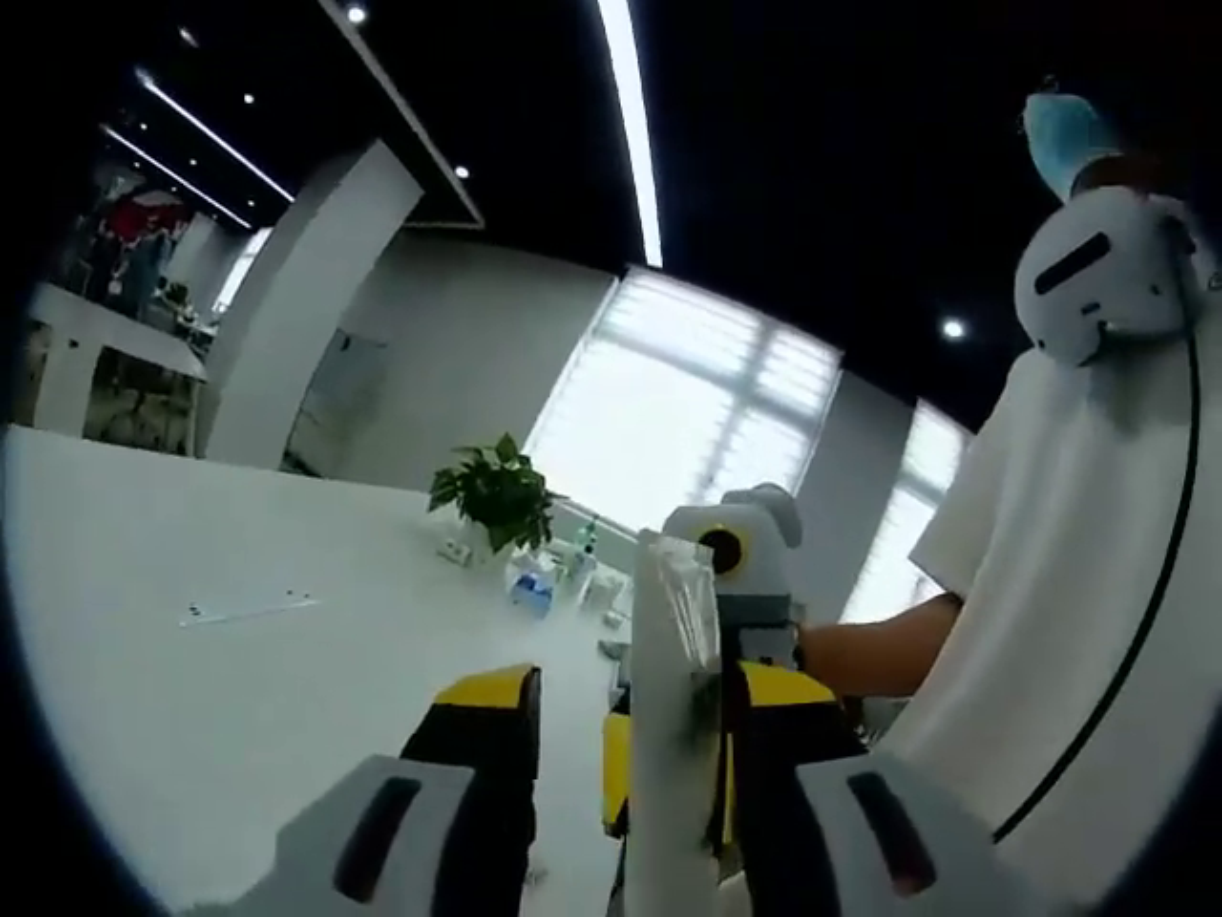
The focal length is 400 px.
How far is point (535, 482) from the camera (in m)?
1.099
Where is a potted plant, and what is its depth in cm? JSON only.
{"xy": [503, 497], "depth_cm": 102.2}
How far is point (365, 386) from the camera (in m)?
2.753
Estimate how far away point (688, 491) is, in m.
2.526
